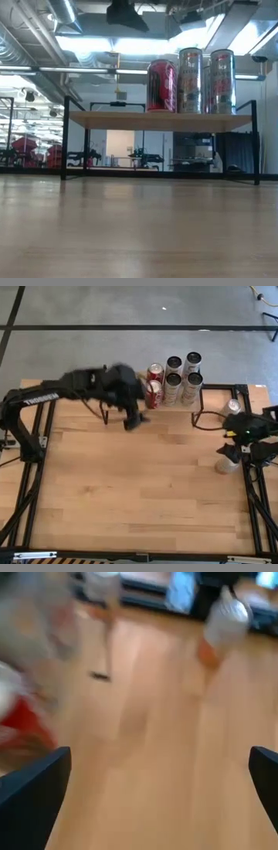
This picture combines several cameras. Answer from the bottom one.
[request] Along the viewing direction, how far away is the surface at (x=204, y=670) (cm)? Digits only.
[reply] 50.8
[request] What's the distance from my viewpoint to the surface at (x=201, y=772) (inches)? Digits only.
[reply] 16.4
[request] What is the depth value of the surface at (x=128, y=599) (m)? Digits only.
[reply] 0.557
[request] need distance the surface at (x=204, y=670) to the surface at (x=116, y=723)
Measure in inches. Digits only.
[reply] 8.4
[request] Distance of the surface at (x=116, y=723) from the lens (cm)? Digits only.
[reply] 43.9
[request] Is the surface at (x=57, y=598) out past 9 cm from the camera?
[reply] yep
